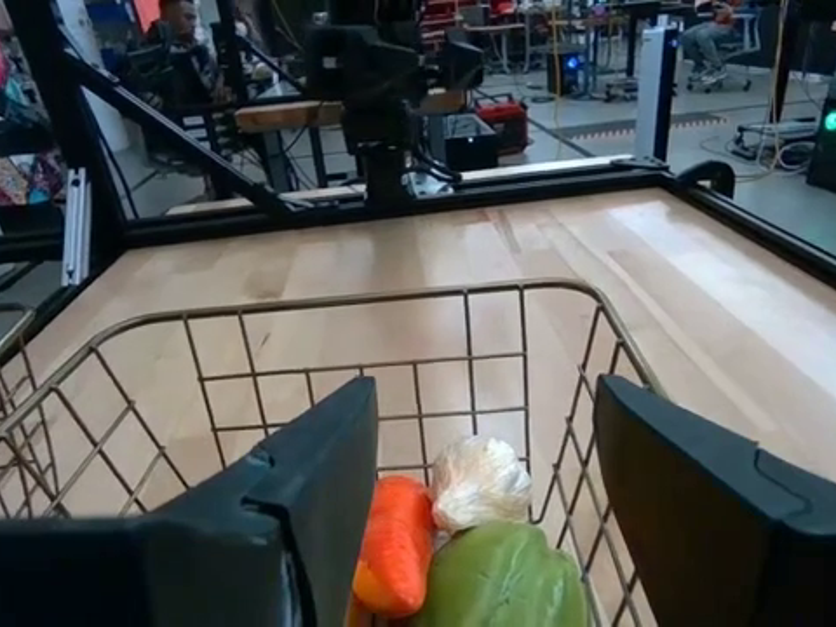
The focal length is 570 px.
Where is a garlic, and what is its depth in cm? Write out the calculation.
Position in the image: (478, 478)
Edges: (429, 493), (528, 472)
Size in pixels = sqrt((528 - 429)^2 + (493 - 472)^2) = 101 px
Actual size: about 3.6 cm
Depth = focal length * actual size / size in pixels = 570 * 3.6 / 101 = 20.3 cm
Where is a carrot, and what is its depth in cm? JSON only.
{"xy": [396, 539], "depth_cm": 17.6}
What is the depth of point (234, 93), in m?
2.54
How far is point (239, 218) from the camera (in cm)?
76.4
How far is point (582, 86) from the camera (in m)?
4.20
